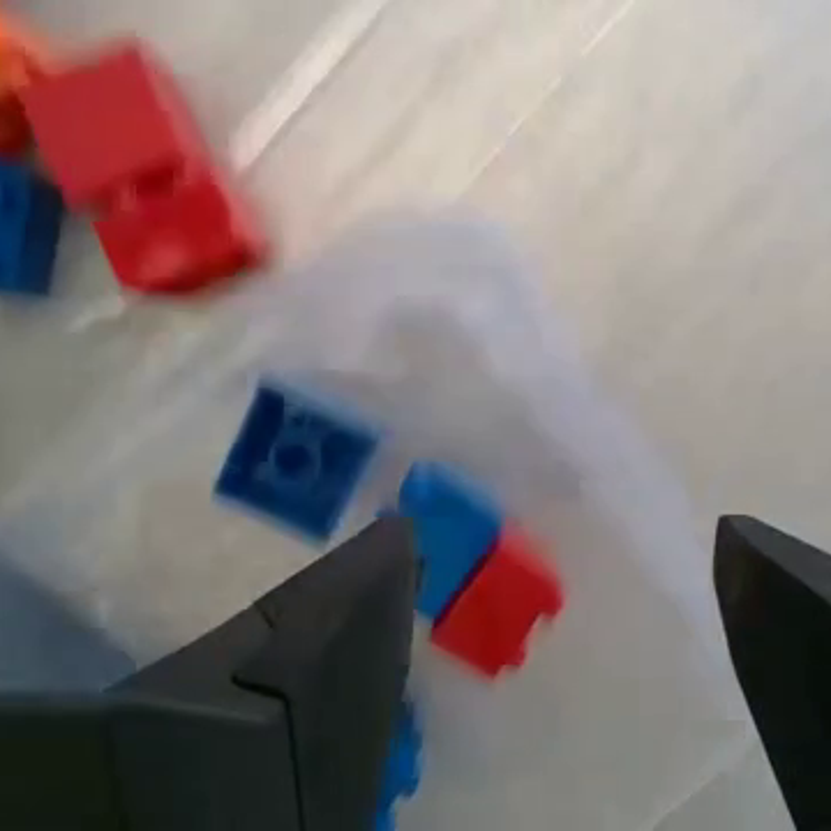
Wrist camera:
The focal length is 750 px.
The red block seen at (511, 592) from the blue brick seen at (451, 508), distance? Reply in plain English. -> Around 2.5 centimeters.
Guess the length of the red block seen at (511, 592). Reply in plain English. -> Roughly 3.2 centimeters.
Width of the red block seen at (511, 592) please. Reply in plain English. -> Somewhere near 2.0 centimeters.
